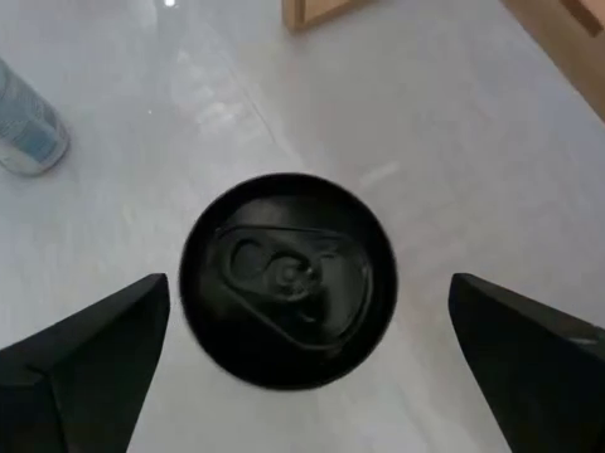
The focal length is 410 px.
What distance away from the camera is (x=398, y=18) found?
314 mm

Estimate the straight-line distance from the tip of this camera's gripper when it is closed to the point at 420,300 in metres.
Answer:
0.17

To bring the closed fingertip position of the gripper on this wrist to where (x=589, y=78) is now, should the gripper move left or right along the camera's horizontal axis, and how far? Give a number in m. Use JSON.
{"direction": "right", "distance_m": 0.078}

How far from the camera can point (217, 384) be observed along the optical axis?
24.1cm

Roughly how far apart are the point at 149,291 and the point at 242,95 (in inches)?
9.16

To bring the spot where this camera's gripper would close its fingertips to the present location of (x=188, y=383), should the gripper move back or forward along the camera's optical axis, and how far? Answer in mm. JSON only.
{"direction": "forward", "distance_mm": 131}

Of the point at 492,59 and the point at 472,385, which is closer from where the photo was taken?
the point at 472,385

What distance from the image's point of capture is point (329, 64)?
0.30 meters

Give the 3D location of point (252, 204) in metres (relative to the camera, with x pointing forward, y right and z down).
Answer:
(0.109, -0.014, -0.006)

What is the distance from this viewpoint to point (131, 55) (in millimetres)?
298

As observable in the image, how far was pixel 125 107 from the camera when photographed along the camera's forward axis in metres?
0.29

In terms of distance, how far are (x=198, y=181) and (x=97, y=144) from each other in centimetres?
7.9

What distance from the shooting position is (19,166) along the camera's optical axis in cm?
24.7

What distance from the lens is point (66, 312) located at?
0.814 feet

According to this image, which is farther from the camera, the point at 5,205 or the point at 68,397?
the point at 5,205

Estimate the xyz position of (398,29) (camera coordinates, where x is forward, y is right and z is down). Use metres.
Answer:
(0.311, 0.072, -0.148)

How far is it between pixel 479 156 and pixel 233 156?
168mm

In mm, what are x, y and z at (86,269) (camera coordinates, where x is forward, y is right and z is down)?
(256, -141, 28)

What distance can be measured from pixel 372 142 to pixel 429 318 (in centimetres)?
12.2

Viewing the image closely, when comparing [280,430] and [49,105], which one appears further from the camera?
[49,105]

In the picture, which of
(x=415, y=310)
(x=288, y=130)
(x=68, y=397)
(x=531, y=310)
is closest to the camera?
(x=68, y=397)

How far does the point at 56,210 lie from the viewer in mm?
265

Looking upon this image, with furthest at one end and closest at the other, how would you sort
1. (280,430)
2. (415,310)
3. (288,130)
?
(288,130), (415,310), (280,430)

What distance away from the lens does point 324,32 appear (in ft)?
1.01

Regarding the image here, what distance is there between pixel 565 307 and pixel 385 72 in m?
0.20

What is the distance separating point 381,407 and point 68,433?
0.699 ft

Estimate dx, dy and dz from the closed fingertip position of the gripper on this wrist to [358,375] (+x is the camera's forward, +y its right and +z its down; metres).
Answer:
(0.136, 0.030, 0.070)
